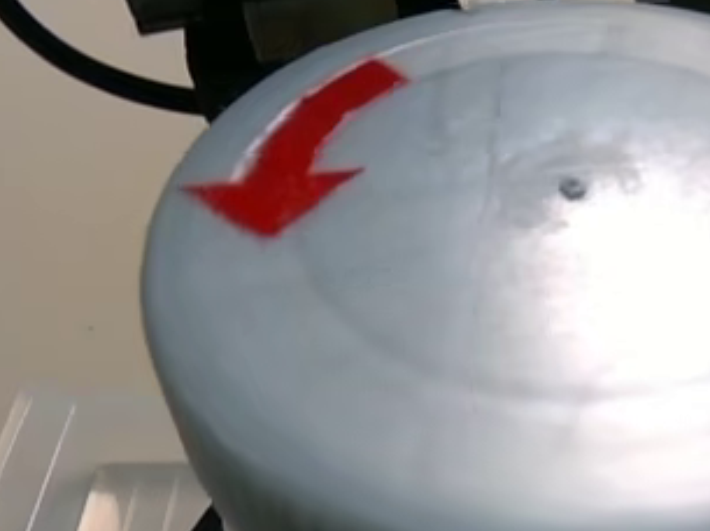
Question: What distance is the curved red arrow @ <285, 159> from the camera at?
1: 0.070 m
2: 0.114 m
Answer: 1

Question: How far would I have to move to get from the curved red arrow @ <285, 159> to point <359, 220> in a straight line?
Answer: 0.008 m

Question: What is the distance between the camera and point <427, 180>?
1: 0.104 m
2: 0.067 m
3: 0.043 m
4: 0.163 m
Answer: 2

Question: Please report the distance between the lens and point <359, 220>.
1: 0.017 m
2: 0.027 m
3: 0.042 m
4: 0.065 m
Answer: 4

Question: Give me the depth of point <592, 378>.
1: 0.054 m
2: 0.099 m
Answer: 1

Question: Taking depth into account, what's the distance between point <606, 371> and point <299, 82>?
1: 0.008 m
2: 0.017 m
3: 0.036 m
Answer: 3

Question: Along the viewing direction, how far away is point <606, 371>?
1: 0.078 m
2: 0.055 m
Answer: 2

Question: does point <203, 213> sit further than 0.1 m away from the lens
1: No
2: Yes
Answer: 1

